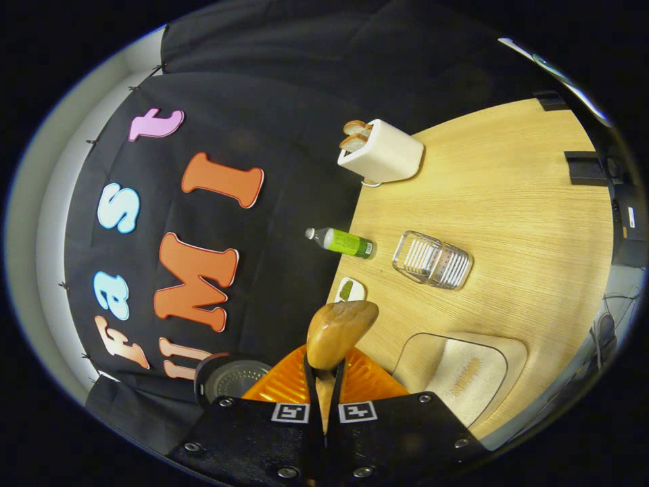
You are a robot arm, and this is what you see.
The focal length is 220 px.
more remote of the spot at 449,323 and the spot at 382,207: The spot at 382,207.
farthest of the spot at 251,340 and the spot at 322,345: The spot at 251,340.
d(the spot at 322,285, the spot at 322,345): 76 cm.
